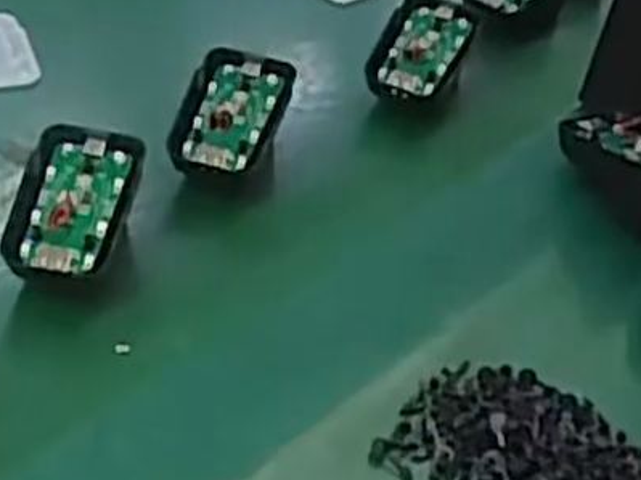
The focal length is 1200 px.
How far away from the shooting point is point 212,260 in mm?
514

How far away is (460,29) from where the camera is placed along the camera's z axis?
2.031 feet

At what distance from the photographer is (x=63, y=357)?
0.435 metres

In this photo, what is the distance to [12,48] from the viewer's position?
23.39 inches

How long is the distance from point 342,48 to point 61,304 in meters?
0.362

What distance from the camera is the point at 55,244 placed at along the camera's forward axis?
0.455 metres

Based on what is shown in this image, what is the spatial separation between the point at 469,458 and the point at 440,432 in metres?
0.013

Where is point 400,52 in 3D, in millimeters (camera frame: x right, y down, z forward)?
(41, -95, 607)

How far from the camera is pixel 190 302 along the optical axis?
1.624 feet

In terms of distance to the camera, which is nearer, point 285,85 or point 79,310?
point 79,310

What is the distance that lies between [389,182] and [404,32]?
9.4 cm

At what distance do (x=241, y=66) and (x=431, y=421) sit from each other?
19.8cm

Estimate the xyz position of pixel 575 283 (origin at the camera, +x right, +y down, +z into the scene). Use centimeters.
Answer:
(11.3, 1.8, 54.9)

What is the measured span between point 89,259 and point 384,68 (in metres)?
0.211

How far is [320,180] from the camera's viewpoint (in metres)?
0.549

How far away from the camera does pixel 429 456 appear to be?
0.425 metres

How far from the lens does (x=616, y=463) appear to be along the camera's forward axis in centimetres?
42.7

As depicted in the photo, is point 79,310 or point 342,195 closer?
point 79,310

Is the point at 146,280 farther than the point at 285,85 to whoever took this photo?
No

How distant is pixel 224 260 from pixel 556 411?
6.05 inches

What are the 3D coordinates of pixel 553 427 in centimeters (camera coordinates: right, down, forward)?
(8.0, 6.4, 43.3)
